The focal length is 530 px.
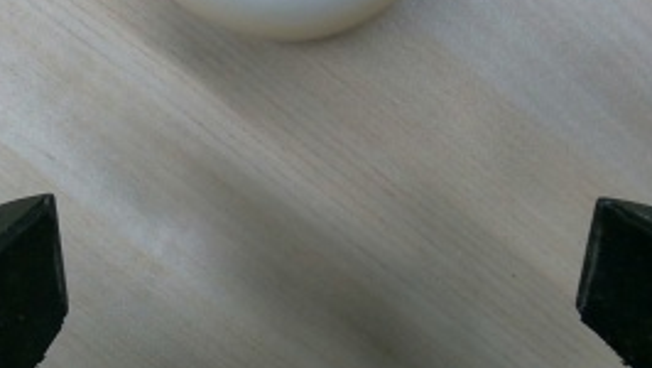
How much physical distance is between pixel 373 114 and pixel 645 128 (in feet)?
0.21

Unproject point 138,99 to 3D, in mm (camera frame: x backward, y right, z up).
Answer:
(-122, -45, 20)

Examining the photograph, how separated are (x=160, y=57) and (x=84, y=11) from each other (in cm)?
2.0

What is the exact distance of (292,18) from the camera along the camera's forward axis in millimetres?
93

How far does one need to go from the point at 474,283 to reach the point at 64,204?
10.4 centimetres

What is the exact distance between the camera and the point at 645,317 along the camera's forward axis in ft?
0.26

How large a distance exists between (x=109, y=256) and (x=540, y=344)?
112 millimetres

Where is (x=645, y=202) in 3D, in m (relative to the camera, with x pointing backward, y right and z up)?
(-0.136, 0.076, -0.004)

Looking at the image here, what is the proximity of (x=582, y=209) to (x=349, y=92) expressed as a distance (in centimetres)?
6.4

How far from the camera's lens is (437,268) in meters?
0.14

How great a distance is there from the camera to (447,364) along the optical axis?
142 mm

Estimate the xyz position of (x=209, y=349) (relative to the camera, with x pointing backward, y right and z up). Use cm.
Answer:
(-13.7, -3.1, -4.3)

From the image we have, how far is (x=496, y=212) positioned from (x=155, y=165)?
84 millimetres

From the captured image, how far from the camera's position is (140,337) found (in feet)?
0.44

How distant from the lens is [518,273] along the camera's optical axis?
0.14 metres

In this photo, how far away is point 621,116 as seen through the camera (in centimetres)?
13.1

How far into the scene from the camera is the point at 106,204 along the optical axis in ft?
0.42

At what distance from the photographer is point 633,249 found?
81 mm
